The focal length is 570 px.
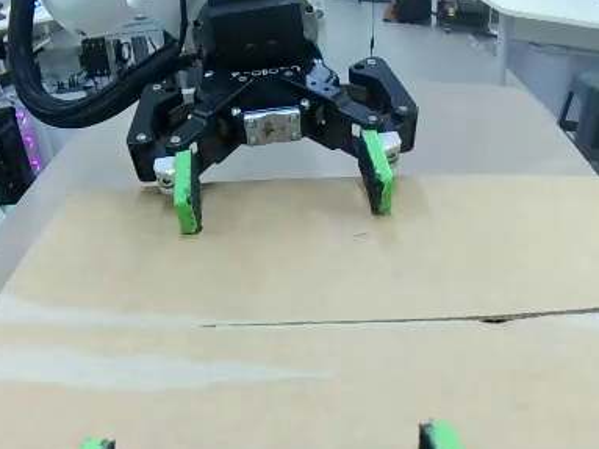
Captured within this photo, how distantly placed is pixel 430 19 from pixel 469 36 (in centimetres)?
45.7

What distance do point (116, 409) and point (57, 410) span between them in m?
0.02

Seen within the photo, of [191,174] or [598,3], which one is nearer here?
[191,174]

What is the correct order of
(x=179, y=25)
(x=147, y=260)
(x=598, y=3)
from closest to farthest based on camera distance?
1. (x=147, y=260)
2. (x=179, y=25)
3. (x=598, y=3)

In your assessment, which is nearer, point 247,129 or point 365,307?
point 365,307

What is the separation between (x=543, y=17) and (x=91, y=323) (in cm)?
137.2

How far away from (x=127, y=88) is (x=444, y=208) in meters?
0.21

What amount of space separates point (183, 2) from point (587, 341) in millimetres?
282

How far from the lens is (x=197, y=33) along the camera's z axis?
1.063ft

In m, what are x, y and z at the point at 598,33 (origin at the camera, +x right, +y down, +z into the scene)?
(0.764, -0.497, 1.252)

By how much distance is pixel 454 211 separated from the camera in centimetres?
27.7

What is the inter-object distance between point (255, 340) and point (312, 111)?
0.461 feet

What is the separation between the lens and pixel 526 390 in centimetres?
17.9

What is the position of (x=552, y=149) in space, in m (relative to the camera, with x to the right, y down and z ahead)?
(0.280, -0.087, 0.581)

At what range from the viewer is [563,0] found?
149.6 centimetres

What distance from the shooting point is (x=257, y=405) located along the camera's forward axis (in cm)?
17.9

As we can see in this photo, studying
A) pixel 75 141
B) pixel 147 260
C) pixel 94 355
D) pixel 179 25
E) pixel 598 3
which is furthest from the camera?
pixel 598 3

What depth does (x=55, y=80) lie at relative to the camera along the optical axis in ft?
7.37

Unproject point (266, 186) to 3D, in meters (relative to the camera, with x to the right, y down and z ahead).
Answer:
(-0.017, -0.020, 0.305)

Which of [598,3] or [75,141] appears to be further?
[598,3]

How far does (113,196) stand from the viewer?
1.018ft

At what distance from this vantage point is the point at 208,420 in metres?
0.17

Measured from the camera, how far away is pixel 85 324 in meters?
0.22
